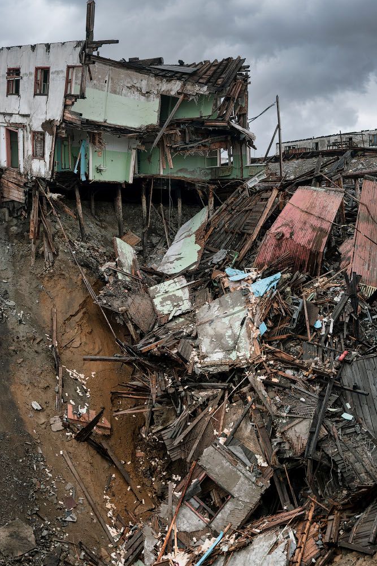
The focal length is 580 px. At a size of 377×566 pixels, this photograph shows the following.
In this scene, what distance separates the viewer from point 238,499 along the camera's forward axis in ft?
45.2

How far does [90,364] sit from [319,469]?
8.18 metres

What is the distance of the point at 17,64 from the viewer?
24.9m

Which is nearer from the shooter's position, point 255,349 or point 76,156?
point 255,349

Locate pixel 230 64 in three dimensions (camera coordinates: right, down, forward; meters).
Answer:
(1.99, -10.49, 27.93)

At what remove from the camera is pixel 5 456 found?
591 inches

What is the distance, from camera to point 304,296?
17.2m

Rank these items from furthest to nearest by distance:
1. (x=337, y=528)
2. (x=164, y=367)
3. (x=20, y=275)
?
1. (x=20, y=275)
2. (x=164, y=367)
3. (x=337, y=528)

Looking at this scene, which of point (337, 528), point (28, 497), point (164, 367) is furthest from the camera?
point (164, 367)

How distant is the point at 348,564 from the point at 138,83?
66.9ft

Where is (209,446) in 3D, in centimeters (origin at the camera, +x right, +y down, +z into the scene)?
(54, 415, 1473)

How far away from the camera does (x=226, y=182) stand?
2846cm

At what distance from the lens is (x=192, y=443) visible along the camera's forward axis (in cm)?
1528

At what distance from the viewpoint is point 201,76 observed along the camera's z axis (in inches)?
1073

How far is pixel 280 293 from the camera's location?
17.6 m

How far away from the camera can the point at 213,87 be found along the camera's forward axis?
26.5 m

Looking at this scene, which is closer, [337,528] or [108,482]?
[337,528]

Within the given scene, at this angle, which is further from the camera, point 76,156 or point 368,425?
point 76,156

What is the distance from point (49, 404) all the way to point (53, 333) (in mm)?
2736

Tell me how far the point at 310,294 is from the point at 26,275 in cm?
1009

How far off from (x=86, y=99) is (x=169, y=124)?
4.63 metres

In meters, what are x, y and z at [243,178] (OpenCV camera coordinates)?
(2.69, -5.11, 28.54)

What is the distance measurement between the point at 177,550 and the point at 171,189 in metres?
18.3
